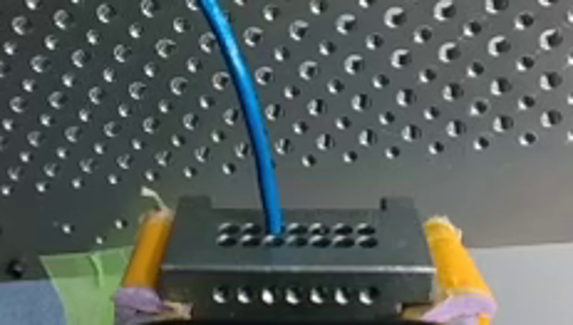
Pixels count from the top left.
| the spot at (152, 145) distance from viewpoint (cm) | 36.0 |
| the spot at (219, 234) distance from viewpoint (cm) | 12.8 |
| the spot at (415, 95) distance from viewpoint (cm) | 32.7 |
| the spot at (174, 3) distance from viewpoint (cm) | 30.9 |
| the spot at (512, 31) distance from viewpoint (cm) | 30.1 |
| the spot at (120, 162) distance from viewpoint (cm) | 37.2 |
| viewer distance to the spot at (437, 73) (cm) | 31.8 |
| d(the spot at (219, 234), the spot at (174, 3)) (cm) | 20.1 |
